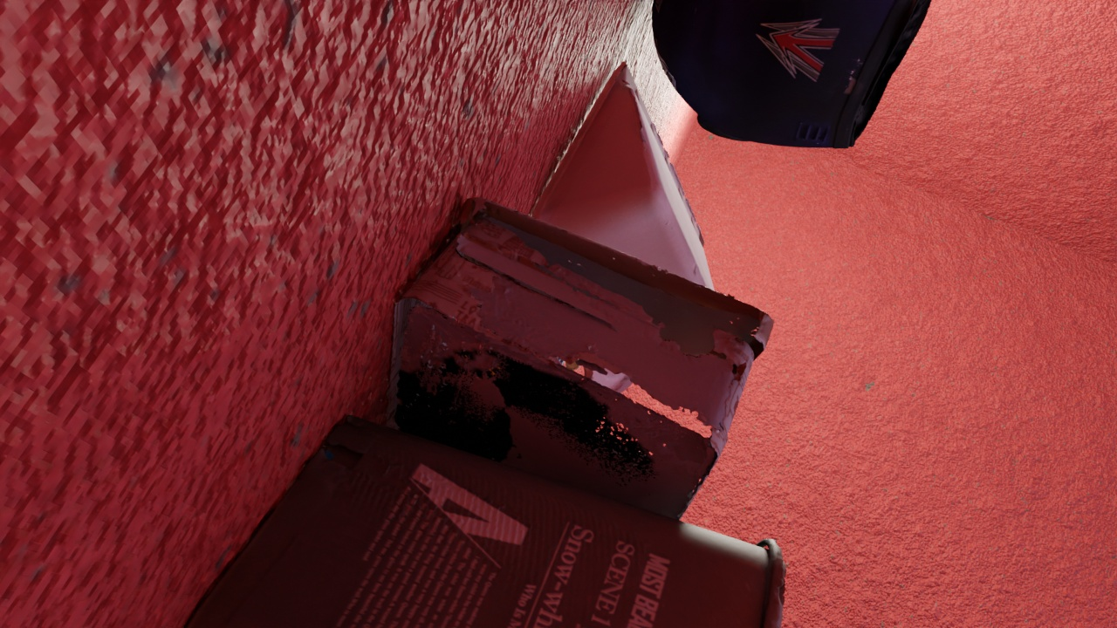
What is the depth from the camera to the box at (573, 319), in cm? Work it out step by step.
Edge pixels: (395, 306), (727, 438)
Physical span across the view ≈ 20.5 cm
Span in the image = √((727 − 395)² + (438 − 306)²) = 357 px
Focal length ≈ 800 px
Distance = focal length × physical span / span in the image = 800 × 20.5 / 357 = 45.9 cm
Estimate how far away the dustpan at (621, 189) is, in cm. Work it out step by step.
Edge pixels: (531, 214), (711, 287)
Physical span across the view ≈ 17.8 cm
Span in the image = √((711 − 531)² + (287 − 214)²) = 194 px
Distance = focal length × physical span / span in the image = 800 × 17.8 / 194 = 73.4 cm
